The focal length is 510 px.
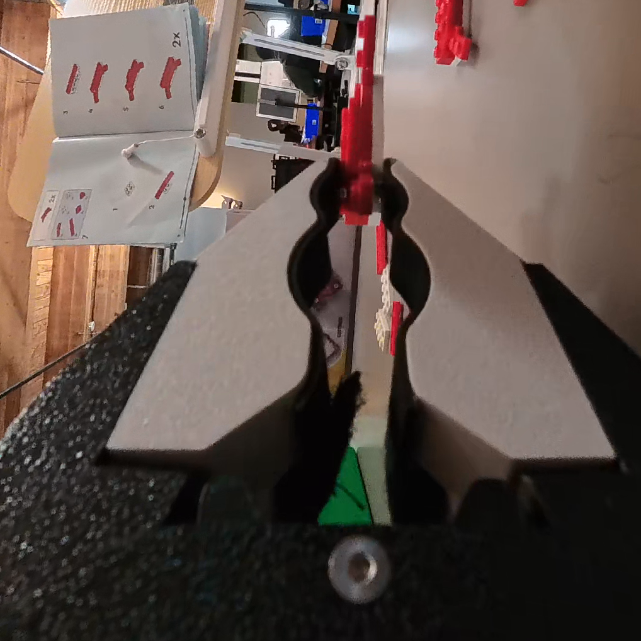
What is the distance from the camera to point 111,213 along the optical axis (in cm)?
51.1

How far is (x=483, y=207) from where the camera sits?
0.585 feet

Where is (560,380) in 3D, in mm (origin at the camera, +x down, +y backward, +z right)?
(8, -74, 35)

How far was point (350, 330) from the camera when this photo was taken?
21.59 inches

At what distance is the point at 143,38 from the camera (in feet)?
1.59

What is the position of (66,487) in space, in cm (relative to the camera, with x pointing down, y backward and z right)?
(1.8, -6.8, -2.9)

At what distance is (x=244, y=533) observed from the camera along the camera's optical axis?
0.06 m

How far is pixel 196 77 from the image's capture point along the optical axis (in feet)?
1.59

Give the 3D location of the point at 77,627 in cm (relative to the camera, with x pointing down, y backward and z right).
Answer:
(2.6, -5.4, -2.1)

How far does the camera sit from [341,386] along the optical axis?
412 millimetres

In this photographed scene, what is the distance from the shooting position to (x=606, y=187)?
10.5cm

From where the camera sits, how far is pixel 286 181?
3539mm
